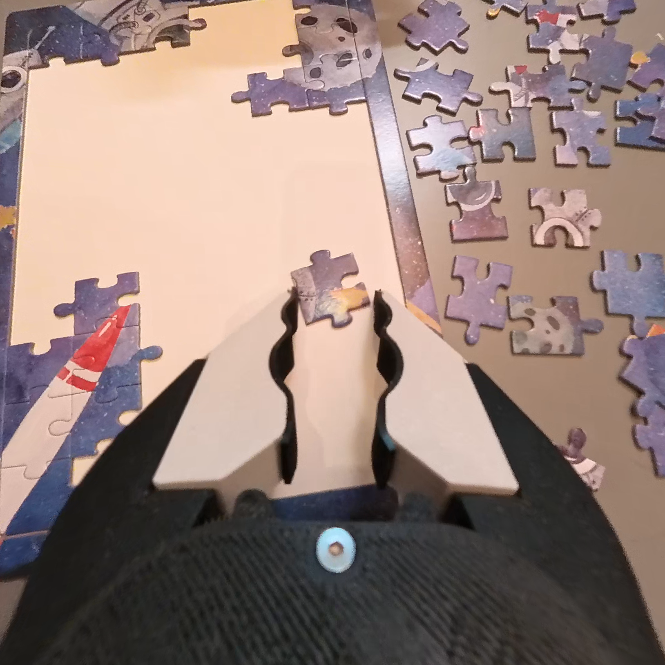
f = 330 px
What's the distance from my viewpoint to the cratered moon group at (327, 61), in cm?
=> 18.0 centimetres.
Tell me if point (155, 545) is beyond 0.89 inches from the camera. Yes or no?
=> Yes.
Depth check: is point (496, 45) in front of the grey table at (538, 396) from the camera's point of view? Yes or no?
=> No.
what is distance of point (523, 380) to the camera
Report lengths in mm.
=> 147 millimetres.
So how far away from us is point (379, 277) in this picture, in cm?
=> 15.7 centimetres.
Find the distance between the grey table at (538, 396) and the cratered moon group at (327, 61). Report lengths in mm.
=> 207 millimetres.
